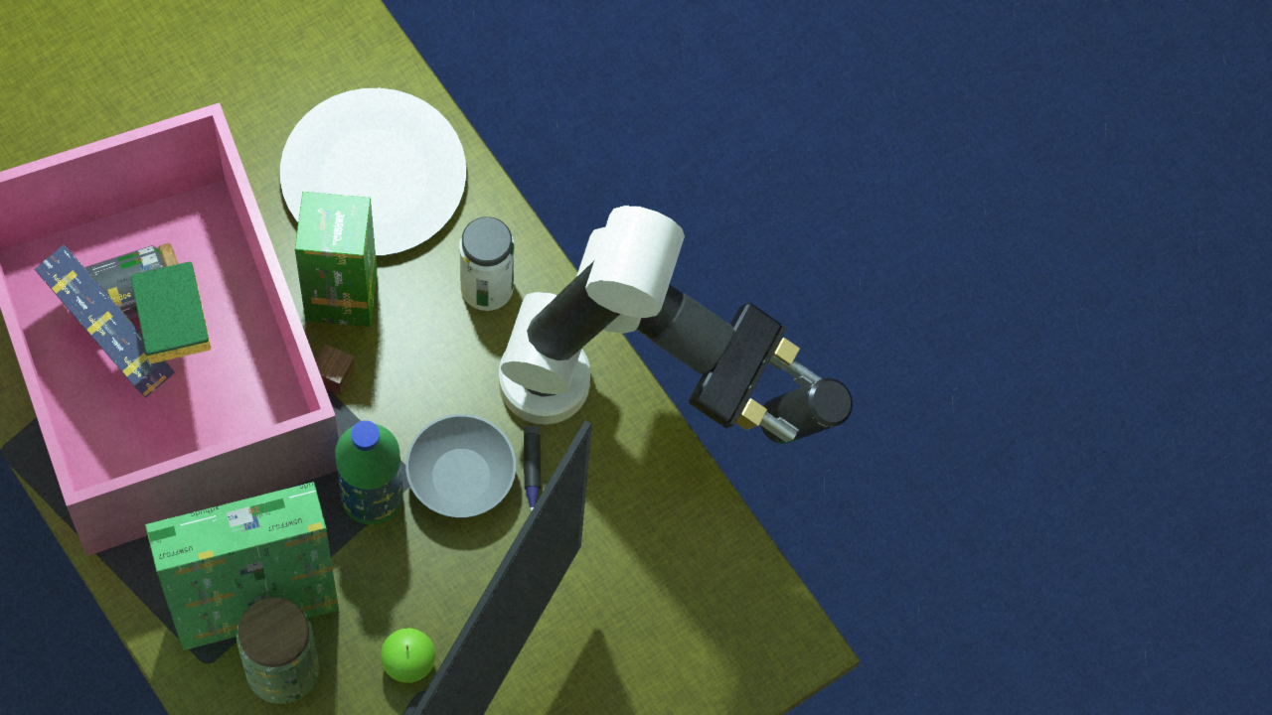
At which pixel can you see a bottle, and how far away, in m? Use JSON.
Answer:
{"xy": [370, 473], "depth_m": 3.219}

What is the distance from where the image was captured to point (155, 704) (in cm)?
389.6

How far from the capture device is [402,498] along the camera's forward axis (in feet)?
11.05

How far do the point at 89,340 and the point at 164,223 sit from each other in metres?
0.17

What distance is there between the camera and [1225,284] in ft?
13.75

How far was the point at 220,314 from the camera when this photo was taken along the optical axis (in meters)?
3.44

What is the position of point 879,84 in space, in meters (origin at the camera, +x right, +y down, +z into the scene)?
(0.349, -0.391, 4.284)

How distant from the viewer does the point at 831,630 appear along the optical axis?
3.33m

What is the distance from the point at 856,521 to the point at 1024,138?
0.64m

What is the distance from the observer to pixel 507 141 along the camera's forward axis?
4.22 m

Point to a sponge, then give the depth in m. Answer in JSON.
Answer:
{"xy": [170, 312], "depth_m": 3.279}

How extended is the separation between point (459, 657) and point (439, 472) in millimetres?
563

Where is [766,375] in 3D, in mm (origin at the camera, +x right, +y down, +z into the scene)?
(179, 25, 4108)

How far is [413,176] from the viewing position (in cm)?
351.6

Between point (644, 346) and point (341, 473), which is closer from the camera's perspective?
point (341, 473)

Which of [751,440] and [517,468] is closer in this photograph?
[517,468]

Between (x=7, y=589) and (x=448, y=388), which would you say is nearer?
(x=448, y=388)

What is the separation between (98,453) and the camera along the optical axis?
11.059ft

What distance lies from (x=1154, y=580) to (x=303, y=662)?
4.431 ft
